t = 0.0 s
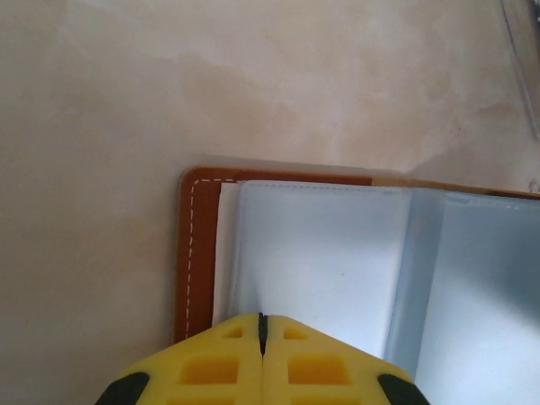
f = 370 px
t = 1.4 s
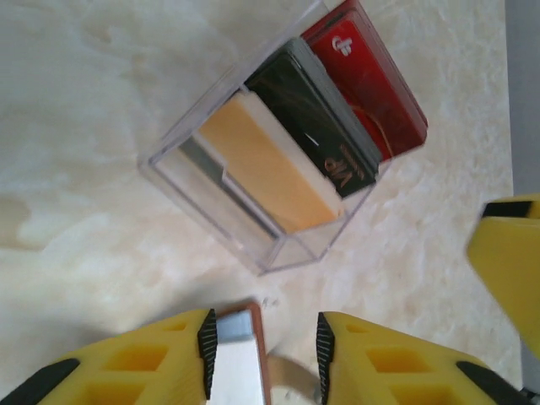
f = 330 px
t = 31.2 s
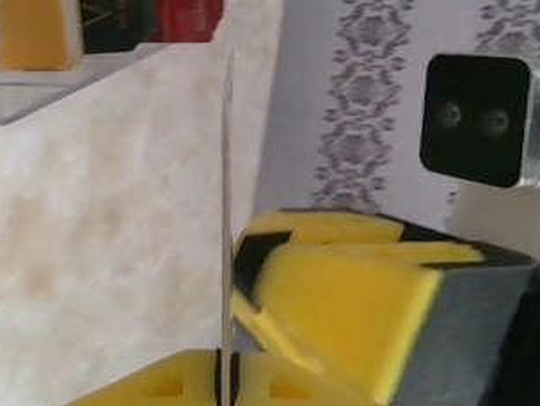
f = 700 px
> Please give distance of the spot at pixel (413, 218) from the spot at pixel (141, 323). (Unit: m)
The distance is about 0.333 m.
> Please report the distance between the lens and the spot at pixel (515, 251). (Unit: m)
Looks like 0.205 m.
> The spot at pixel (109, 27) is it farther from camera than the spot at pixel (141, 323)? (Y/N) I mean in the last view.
N
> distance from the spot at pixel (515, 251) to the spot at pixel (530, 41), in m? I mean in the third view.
It comes to 0.508 m.
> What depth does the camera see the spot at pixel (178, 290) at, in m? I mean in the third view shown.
Around 0.517 m.
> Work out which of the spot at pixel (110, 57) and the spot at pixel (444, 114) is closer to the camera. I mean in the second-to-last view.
Pretty sure it's the spot at pixel (110, 57).
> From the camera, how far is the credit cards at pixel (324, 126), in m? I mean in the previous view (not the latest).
Maybe 0.174 m.
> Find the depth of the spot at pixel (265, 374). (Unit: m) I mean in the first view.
That's 0.063 m.
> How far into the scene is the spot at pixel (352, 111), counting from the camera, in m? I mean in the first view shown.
0.107 m, roughly.
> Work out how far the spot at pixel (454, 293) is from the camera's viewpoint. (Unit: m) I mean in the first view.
Roughly 0.119 m from the viewpoint.
